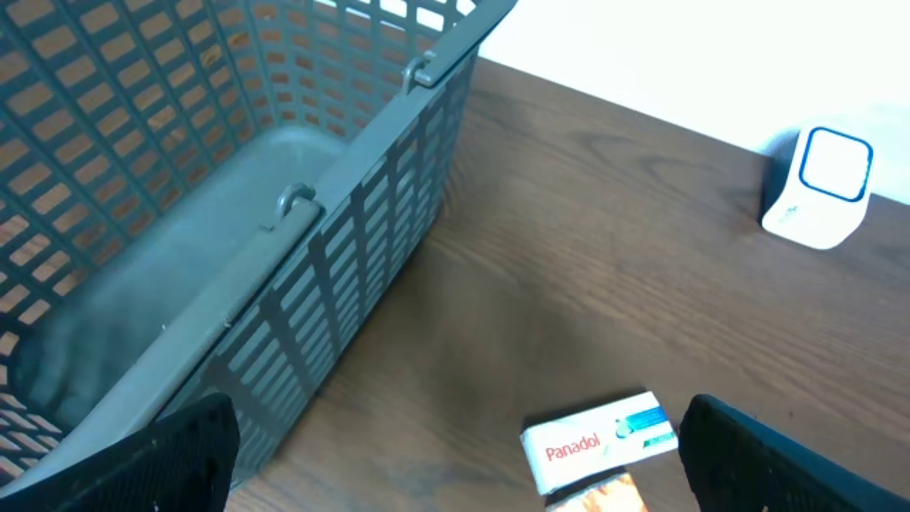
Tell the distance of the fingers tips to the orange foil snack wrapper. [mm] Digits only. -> 341
